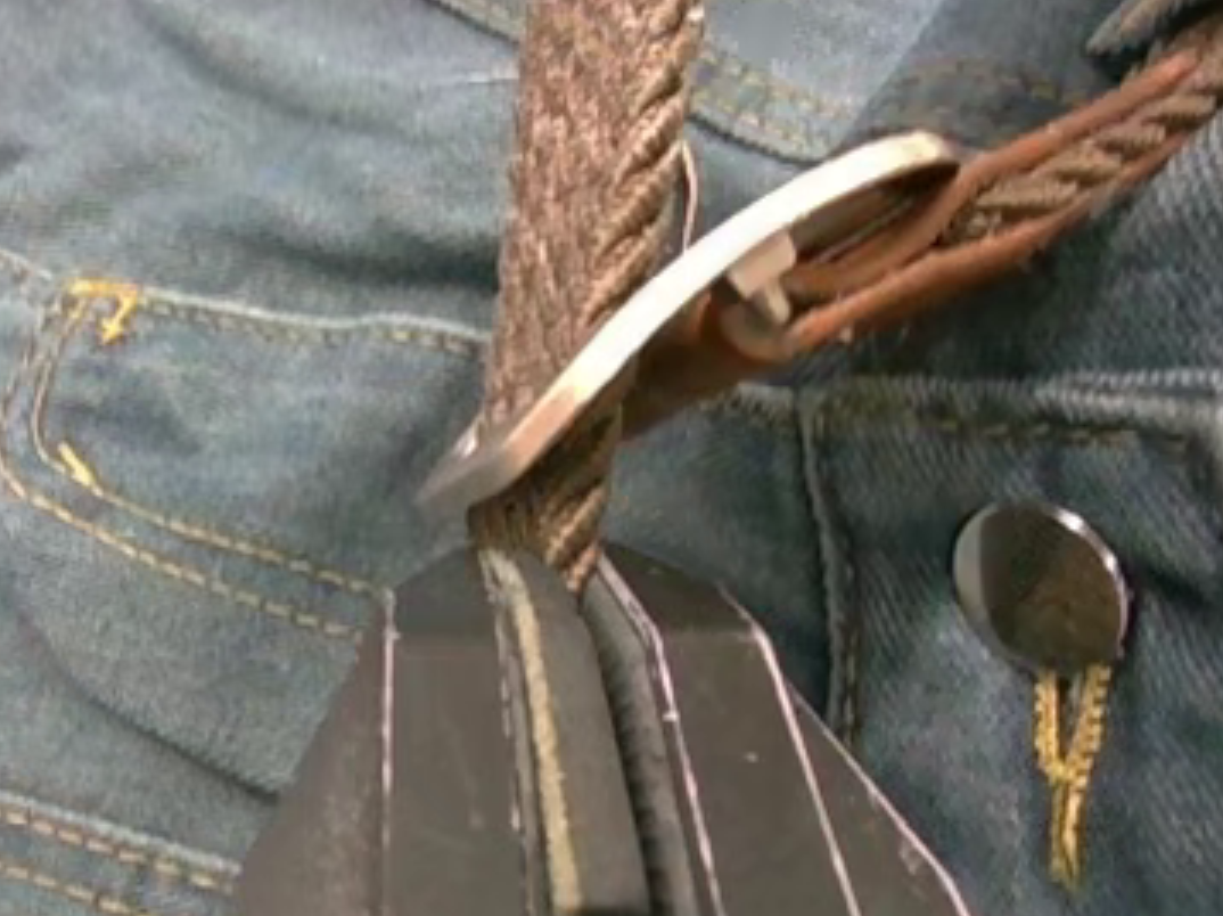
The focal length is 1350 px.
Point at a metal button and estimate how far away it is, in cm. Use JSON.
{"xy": [1047, 599], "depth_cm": 9.7}
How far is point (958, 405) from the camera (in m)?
0.10
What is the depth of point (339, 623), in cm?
16.9
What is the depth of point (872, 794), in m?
0.07
